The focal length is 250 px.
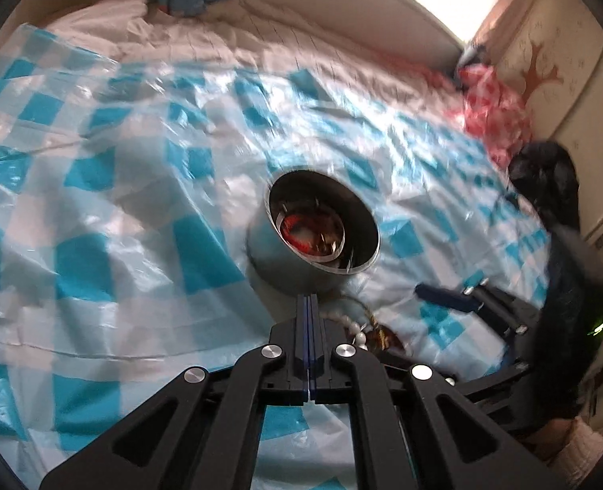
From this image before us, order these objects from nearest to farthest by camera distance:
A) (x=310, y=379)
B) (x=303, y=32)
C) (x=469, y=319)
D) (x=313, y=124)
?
(x=310, y=379) → (x=469, y=319) → (x=313, y=124) → (x=303, y=32)

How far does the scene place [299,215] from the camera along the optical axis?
0.688 feet

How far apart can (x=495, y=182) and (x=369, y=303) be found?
27.29 inches

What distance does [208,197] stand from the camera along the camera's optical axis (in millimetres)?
198

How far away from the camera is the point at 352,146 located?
349 mm

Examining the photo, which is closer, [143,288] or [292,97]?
[143,288]

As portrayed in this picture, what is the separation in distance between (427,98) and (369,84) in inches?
17.65

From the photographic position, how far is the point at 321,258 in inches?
7.59

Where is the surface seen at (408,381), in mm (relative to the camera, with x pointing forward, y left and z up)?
(63, -33, -42)

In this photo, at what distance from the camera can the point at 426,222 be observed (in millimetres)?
300

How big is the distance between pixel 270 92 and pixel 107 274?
0.386 m

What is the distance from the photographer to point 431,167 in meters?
0.395

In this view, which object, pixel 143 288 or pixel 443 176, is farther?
pixel 443 176

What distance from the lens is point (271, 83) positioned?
1.290 feet

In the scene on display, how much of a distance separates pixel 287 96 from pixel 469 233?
387 mm

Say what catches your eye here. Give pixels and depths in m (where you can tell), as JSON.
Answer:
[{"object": "cabinet", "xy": [562, 67]}, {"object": "tin", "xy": [279, 259], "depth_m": 0.162}, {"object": "red checked cloth", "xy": [491, 112], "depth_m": 0.777}]

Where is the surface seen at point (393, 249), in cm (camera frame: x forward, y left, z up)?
(25.3, -9.9, -0.6)

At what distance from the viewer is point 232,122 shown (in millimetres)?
278
